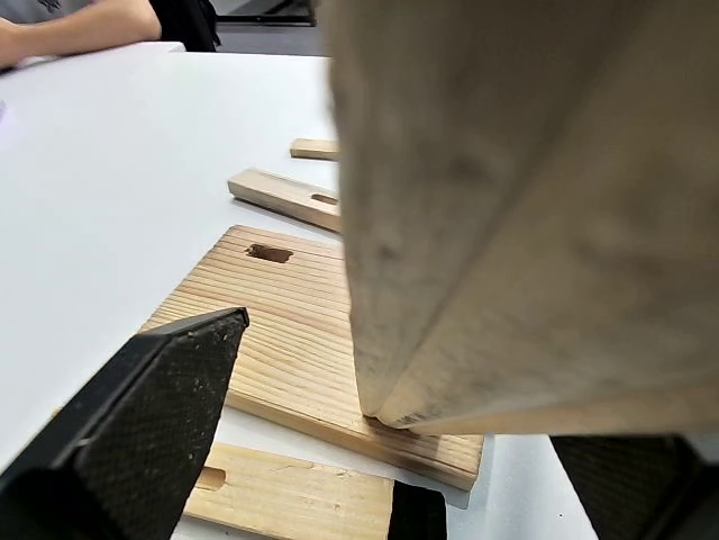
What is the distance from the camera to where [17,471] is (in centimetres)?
4.3

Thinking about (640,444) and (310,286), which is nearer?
(640,444)

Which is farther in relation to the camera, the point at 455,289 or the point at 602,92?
the point at 455,289

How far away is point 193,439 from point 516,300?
69 millimetres

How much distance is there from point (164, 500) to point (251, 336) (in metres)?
0.17

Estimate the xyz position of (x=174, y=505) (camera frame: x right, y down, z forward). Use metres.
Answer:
(-0.037, 0.040, 0.065)

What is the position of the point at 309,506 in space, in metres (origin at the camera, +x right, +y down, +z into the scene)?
(-0.030, 0.105, 0.167)

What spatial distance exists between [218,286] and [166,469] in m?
0.21

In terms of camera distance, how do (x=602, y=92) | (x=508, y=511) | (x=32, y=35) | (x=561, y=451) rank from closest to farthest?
(x=602, y=92) < (x=561, y=451) < (x=508, y=511) < (x=32, y=35)

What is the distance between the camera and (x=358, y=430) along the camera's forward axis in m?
0.18

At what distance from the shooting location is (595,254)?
45mm

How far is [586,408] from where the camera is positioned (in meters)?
0.06

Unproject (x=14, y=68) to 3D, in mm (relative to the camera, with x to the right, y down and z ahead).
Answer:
(-732, -460, 674)

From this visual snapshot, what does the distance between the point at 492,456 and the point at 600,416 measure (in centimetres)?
14.8

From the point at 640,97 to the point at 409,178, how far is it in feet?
0.09

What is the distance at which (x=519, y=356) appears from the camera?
0.07 m

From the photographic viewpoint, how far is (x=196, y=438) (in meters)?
0.07

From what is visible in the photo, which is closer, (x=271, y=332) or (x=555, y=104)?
(x=555, y=104)

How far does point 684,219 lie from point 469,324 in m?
0.04

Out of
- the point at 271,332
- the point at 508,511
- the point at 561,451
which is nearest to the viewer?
the point at 561,451

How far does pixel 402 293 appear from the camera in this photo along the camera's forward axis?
0.07 metres

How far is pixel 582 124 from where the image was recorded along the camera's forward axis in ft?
0.12

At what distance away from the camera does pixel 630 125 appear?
3.5 cm
